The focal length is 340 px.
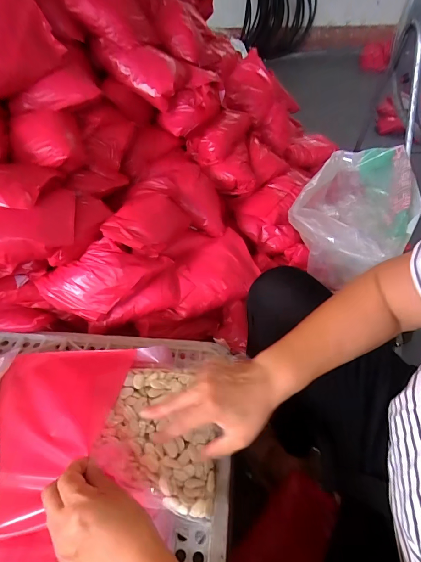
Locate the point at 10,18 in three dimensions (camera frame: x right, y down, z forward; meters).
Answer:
(-0.323, -0.424, 0.546)

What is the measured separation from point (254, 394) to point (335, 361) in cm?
11.0

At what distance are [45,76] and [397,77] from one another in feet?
3.58

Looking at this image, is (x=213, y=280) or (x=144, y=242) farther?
(x=213, y=280)

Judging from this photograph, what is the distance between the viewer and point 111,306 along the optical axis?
0.62 meters

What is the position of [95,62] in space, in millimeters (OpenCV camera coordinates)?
(-258, -488, 754)

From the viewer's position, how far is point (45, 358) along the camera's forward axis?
511mm

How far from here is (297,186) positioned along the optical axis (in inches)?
34.49

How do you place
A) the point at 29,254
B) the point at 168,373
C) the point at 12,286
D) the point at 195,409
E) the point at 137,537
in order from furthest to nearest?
the point at 12,286
the point at 29,254
the point at 168,373
the point at 195,409
the point at 137,537

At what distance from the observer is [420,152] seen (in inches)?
56.17

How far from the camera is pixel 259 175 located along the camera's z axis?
87.3 cm

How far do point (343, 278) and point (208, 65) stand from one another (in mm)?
671

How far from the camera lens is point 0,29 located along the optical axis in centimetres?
54.8

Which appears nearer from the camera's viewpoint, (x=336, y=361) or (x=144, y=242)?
(x=336, y=361)

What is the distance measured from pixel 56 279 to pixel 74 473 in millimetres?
388

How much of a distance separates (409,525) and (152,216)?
58.1cm

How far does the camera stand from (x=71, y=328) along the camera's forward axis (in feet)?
2.26

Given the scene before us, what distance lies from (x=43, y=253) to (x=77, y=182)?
171mm

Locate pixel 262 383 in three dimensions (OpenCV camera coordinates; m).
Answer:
(0.058, 0.114, 0.375)

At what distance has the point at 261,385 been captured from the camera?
0.37 m

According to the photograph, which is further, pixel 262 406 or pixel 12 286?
pixel 12 286

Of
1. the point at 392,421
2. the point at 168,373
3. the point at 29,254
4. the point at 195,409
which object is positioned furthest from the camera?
the point at 29,254

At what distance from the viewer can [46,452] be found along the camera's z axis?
401 mm
